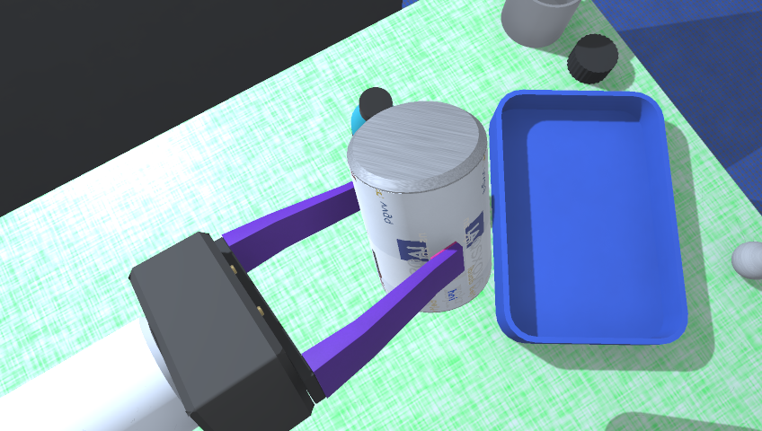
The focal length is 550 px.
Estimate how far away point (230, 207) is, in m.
0.599
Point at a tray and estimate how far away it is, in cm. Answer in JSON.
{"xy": [584, 220], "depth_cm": 59.5}
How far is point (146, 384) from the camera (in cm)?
24.4
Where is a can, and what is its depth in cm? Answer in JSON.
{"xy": [424, 194], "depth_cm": 26.3}
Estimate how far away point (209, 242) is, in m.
0.295
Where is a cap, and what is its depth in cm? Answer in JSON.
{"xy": [592, 58], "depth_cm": 61.7}
